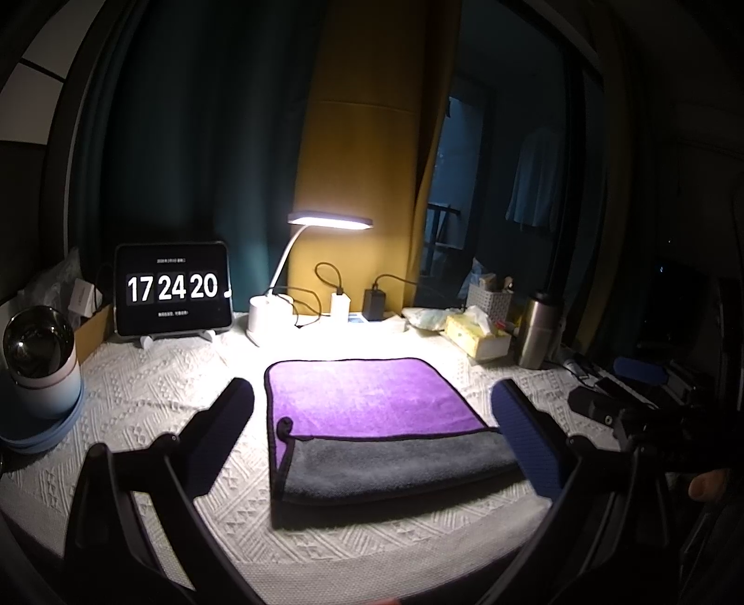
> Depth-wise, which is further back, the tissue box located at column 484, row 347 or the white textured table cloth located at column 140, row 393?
the tissue box
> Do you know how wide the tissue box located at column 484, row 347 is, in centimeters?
6.1 centimeters
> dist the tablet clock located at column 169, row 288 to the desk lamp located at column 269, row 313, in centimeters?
21.5 centimeters
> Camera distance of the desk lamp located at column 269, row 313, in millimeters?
532 millimeters
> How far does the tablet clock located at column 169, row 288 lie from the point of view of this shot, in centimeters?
45.2 centimeters
